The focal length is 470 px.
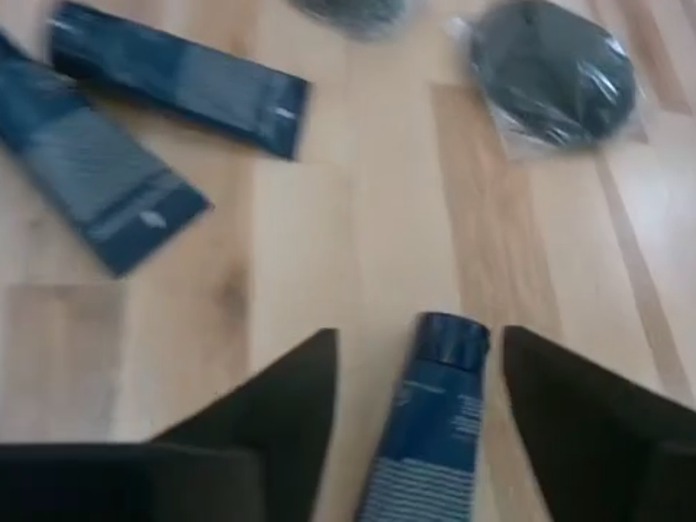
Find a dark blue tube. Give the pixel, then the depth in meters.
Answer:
[427, 425], 0.168 meters

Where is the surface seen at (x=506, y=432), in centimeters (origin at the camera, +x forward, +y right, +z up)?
(19.6, 6.8, -7.4)

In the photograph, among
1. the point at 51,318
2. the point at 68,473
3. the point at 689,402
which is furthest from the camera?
the point at 689,402

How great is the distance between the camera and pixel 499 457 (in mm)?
191

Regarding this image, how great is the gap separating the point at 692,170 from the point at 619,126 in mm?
62

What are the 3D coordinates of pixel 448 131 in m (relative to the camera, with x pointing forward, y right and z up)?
(0.252, 0.055, 0.070)

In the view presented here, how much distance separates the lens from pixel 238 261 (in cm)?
20.4

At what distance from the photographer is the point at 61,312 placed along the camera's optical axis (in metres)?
0.183

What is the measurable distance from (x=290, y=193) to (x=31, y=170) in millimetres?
100

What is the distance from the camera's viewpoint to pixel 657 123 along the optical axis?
0.929 feet

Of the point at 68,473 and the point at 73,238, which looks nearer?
the point at 68,473

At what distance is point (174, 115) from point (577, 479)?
21.7cm

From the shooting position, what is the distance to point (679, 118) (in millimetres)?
289

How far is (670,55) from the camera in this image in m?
0.308

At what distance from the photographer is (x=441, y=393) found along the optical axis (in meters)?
0.173

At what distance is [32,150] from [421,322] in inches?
6.42

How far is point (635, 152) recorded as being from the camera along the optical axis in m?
0.271

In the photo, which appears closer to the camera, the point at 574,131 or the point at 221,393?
the point at 221,393
